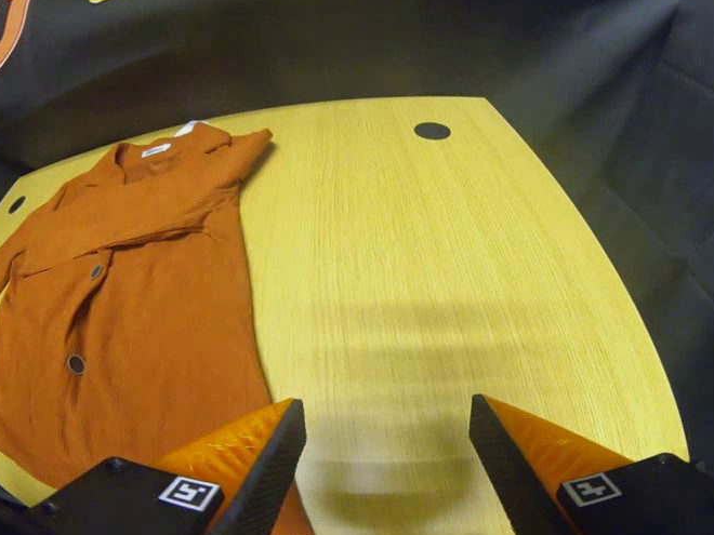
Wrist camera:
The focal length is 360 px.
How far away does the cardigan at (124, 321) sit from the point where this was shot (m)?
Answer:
0.282m
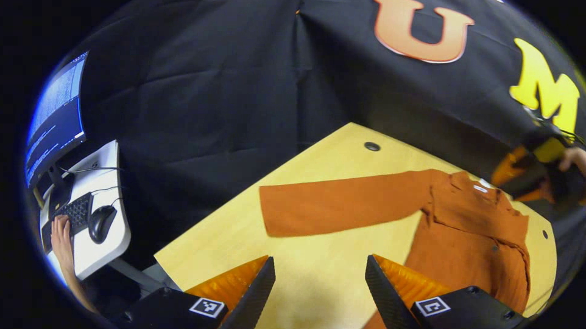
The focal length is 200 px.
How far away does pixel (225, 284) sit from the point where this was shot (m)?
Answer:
0.090m
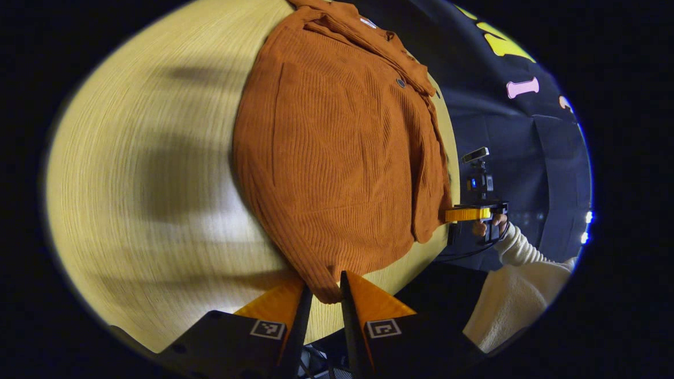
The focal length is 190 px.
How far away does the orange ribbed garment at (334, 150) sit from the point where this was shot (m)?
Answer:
0.145m
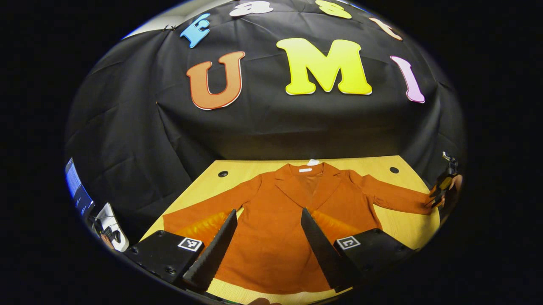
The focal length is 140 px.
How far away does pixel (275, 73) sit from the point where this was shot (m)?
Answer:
0.428m
